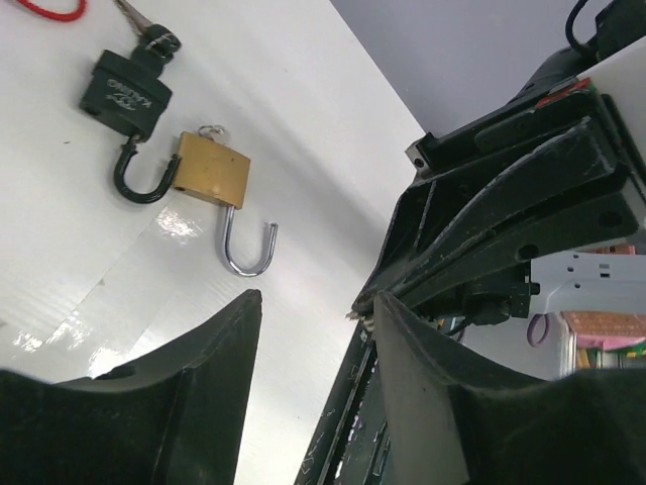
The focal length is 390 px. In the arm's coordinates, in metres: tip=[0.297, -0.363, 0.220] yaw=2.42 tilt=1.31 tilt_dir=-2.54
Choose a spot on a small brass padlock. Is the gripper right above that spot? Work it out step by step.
Small brass padlock: at (212, 172)
Spot straight below the gripper: (137, 339)
Gap right in the image: about 0.033 m
Gap up in the image: about 0.144 m
Image right, in the arm's axes = (cos(yaw), sin(yaw)) = (cos(2.42), sin(2.42)) = (-0.751, 0.661)
Image up, in the arm's axes = (-sin(yaw), cos(yaw)) = (-0.661, -0.751)
Move = gap right * image right + gap up * image up = 0.033 * (-0.751, 0.661) + 0.144 * (-0.661, -0.751) = (-0.120, -0.086) m
Goal = tip + move = (0.297, -0.363) + (-0.120, -0.086) = (0.177, -0.449) m
Length of the move = sqrt((-0.120)^2 + (-0.086)^2) = 0.148 m
Lined up (within 0.02 m)? 0.148 >= 0.02, so no
